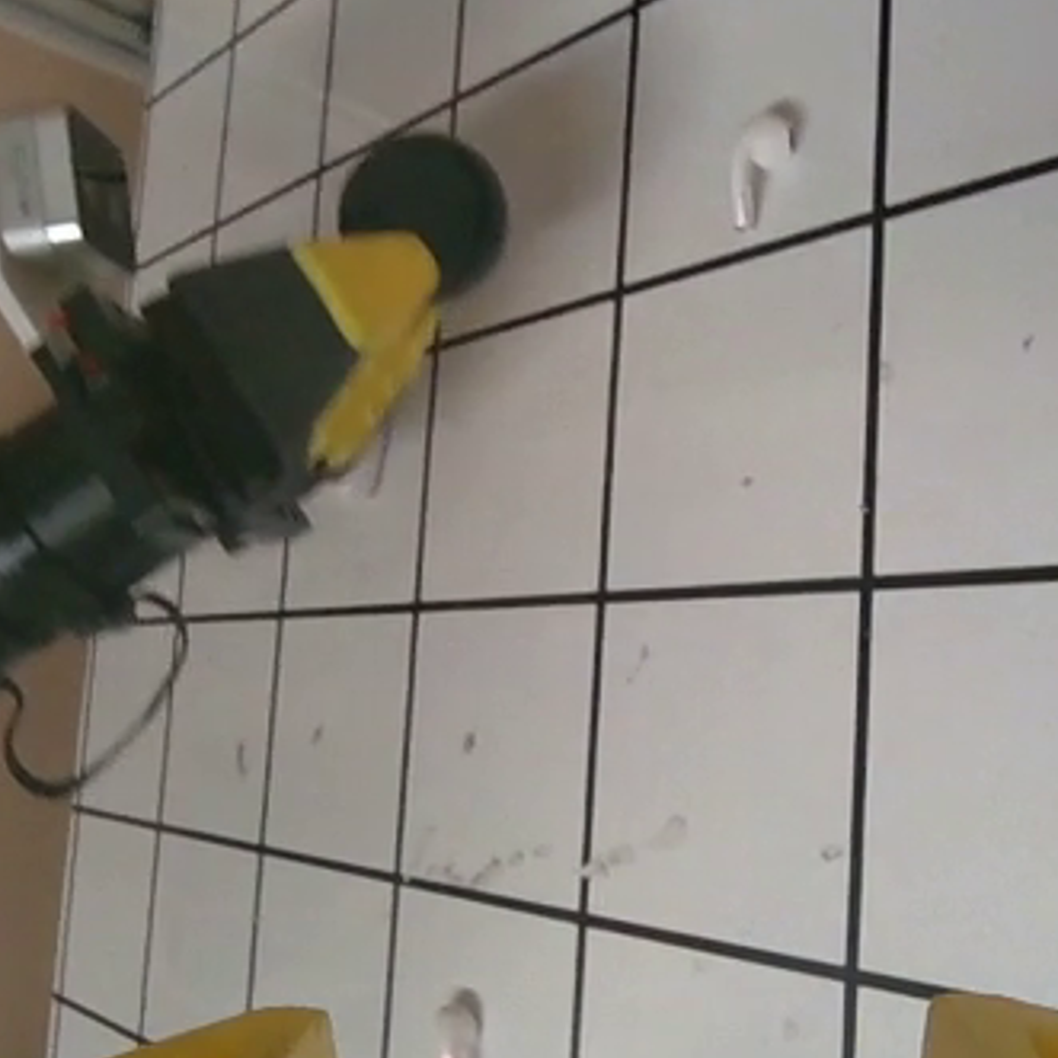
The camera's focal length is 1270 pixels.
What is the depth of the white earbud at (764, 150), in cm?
36.4
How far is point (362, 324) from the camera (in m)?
0.34
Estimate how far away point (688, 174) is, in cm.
39.4
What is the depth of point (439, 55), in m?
0.51
